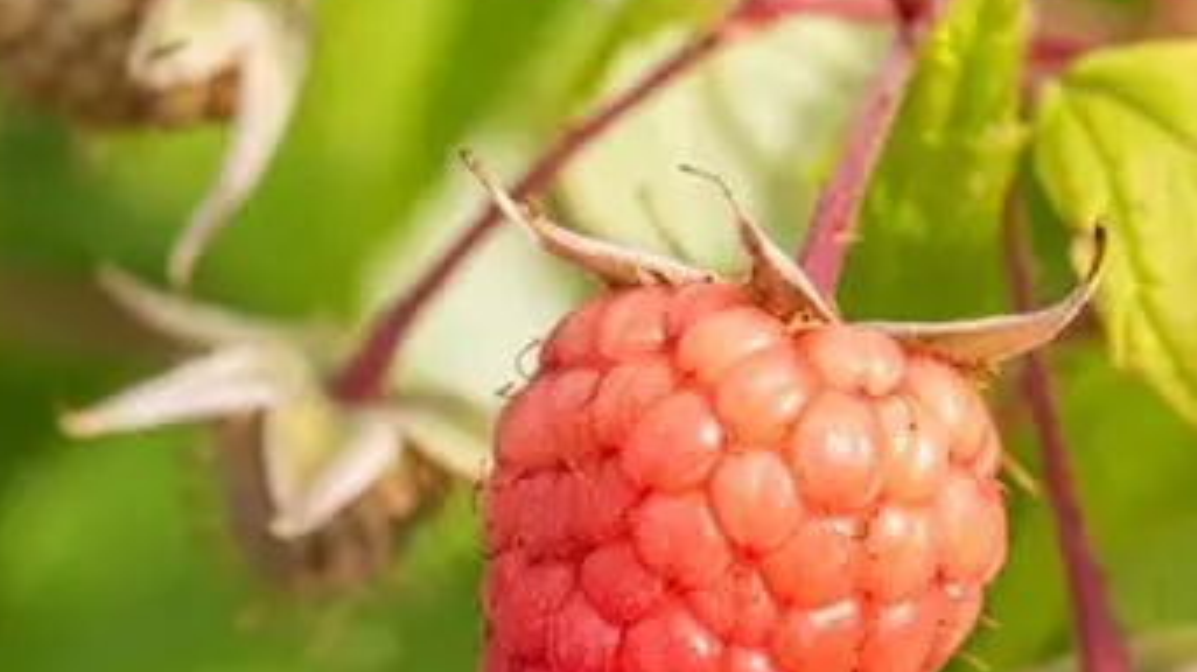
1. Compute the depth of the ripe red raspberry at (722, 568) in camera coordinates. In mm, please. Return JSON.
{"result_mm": 168}
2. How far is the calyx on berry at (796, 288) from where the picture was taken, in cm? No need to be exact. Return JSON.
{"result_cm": 17}
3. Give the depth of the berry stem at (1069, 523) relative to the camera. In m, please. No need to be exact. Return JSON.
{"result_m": 0.19}
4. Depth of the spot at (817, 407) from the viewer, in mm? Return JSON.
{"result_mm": 169}
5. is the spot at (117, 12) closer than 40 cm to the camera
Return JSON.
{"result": true}
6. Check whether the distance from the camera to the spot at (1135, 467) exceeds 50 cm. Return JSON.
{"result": false}
